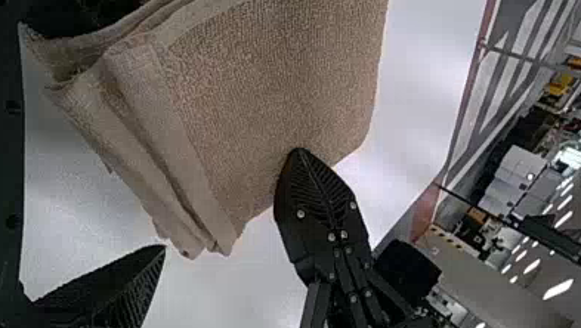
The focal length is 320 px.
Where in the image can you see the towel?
(275, 83)

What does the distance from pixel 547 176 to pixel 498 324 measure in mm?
4576

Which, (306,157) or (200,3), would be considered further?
(306,157)

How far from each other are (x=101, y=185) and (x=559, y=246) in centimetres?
488.5

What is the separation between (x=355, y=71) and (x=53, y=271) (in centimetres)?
23.7

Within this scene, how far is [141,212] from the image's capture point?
220 mm

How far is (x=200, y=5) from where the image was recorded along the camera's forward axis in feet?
0.480

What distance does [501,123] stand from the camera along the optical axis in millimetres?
6314

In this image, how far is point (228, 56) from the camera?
0.169 m

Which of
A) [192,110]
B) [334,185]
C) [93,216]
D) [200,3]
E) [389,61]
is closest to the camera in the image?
[200,3]

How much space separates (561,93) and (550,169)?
5.664 ft

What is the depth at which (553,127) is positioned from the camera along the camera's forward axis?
7321 mm

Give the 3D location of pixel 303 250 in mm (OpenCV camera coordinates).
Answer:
(8, 54, 200)

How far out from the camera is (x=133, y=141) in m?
0.156

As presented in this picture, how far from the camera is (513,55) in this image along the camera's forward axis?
9.499ft

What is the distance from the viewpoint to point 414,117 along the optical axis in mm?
490

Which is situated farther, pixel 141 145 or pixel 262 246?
pixel 262 246

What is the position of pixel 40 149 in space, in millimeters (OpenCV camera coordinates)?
(-123, -7, 157)
